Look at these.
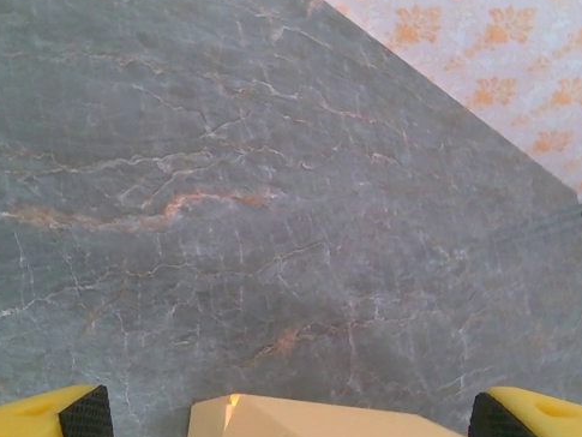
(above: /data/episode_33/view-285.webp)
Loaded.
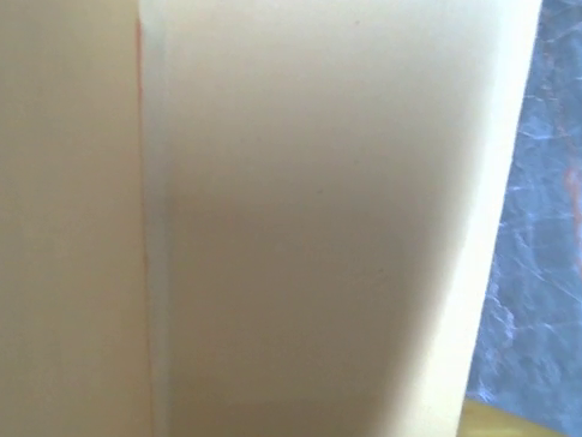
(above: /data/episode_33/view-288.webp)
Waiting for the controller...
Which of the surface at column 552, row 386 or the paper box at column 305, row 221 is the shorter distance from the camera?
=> paper box at column 305, row 221
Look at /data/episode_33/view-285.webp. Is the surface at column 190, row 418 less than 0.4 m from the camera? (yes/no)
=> Yes
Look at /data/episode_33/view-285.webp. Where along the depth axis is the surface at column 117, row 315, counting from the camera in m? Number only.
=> 0.248
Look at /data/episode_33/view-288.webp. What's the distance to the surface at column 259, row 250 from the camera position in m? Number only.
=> 0.049
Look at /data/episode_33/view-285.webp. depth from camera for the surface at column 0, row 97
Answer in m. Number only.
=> 0.248
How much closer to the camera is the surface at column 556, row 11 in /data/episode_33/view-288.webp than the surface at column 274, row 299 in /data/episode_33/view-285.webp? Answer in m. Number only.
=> 0.144
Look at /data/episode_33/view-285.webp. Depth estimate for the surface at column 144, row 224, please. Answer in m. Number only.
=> 0.275
